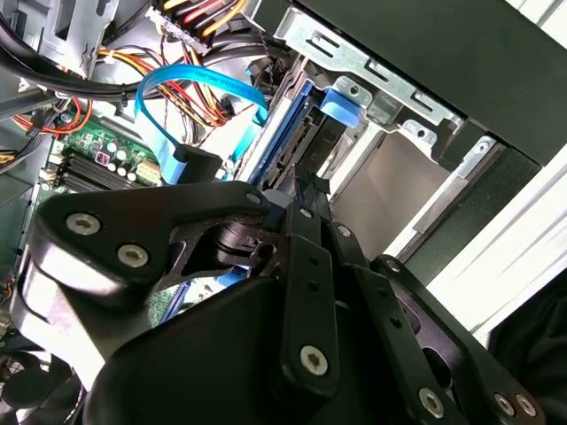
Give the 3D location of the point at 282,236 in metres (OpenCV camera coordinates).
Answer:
(0.000, 0.008, 0.106)

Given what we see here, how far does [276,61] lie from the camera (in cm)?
25.7

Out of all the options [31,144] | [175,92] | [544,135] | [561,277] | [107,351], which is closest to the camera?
[107,351]

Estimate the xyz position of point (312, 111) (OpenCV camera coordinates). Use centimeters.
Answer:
(1.3, -4.5, 15.7)

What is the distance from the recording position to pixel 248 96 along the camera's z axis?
199 mm

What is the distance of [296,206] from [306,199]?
0.017m

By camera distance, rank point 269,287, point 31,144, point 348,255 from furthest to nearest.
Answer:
point 31,144 > point 348,255 > point 269,287

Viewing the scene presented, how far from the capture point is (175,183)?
4.27 inches

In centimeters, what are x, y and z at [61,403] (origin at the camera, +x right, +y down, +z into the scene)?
(-20.6, 18.0, 32.4)

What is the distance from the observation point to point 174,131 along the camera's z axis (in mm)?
310

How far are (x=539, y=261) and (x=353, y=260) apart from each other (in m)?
0.381

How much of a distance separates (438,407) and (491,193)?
115 mm

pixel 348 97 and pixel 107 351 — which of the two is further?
pixel 348 97

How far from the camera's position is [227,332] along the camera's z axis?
0.069 meters

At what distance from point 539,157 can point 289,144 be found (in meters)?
0.106

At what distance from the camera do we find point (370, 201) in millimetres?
270

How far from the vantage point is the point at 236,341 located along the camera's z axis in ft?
0.223

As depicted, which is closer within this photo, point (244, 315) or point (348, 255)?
point (244, 315)

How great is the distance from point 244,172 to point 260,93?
0.183 feet

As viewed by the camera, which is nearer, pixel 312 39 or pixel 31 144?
pixel 312 39

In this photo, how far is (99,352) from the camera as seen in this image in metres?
0.061

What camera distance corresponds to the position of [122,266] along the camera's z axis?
0.066 meters

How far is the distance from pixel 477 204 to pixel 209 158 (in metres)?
0.119
